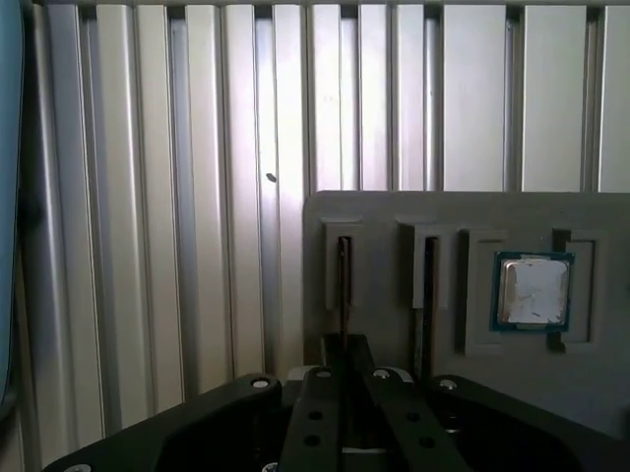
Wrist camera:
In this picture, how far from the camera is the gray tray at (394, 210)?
18.0 cm.
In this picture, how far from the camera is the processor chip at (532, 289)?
17.4 cm.
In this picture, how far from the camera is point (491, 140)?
18.6 cm.
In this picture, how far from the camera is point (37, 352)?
18.6 cm.
